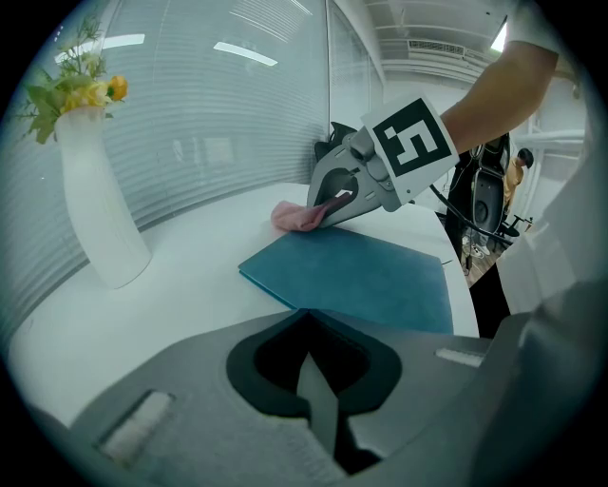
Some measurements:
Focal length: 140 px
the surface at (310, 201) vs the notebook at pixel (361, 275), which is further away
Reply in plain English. Between the surface at (310, 201) and the notebook at pixel (361, 275), the one lying at greater depth is the surface at (310, 201).
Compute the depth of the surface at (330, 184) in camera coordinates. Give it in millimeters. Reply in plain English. The camera sees the surface at (330, 184) at a depth of 201 millimeters.
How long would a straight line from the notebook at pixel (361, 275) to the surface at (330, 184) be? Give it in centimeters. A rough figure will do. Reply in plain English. The estimated distance from the surface at (330, 184) to the notebook at pixel (361, 275) is 13 centimeters.
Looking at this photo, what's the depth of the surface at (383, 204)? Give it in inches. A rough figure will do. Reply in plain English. Measured from the camera, the surface at (383, 204) is 6 inches away.
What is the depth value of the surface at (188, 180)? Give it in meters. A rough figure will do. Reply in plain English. From the lens, the surface at (188, 180) is about 0.34 meters away.
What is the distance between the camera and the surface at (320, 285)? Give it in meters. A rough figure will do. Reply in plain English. Seen from the camera, the surface at (320, 285) lies at a depth of 0.13 meters.
